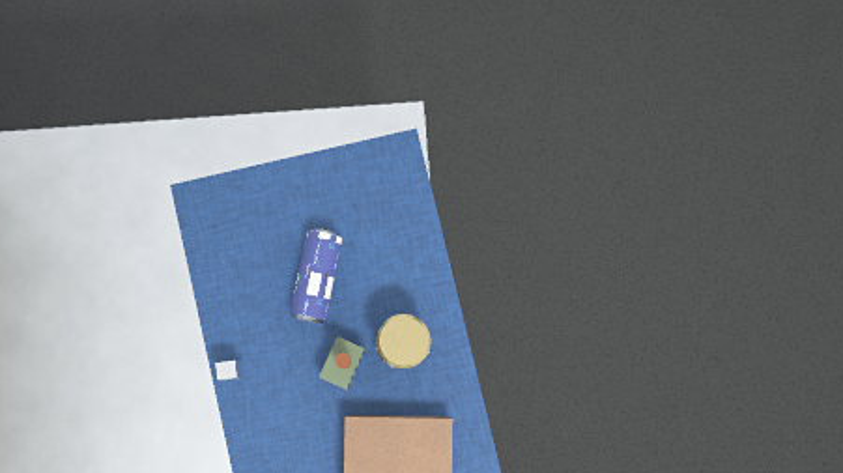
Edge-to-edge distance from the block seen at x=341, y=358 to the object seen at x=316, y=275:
3 cm
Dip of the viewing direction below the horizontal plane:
79 deg
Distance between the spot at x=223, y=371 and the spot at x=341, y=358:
18 cm
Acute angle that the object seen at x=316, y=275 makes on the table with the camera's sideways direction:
79 deg
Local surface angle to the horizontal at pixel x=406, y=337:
0 deg
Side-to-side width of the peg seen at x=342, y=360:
2 cm
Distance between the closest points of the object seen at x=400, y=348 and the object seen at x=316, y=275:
8 cm
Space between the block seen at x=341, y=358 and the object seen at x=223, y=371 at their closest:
11 cm
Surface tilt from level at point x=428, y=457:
0 deg
